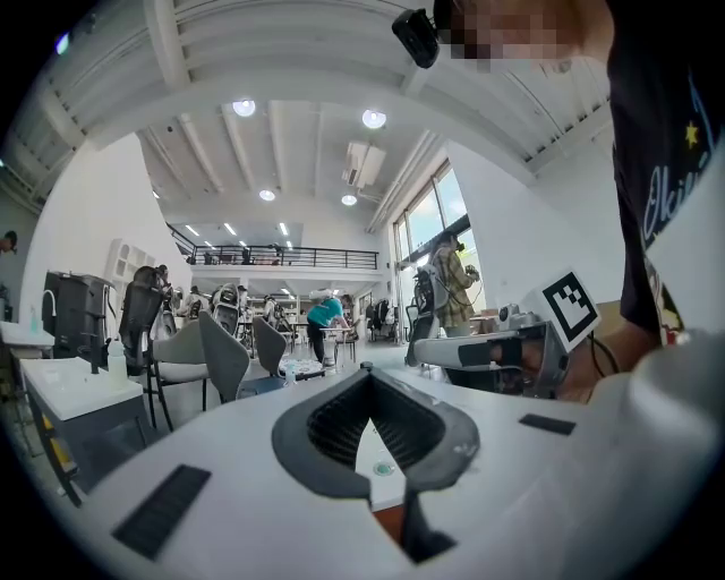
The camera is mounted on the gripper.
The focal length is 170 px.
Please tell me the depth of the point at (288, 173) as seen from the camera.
About 5.20 m

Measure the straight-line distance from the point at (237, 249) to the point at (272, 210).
About 2.14 m

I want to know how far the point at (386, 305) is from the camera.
About 5.64 m

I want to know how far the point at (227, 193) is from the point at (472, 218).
About 8.63 m

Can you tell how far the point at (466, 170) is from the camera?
About 2.58 m

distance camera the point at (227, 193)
About 5.48 m

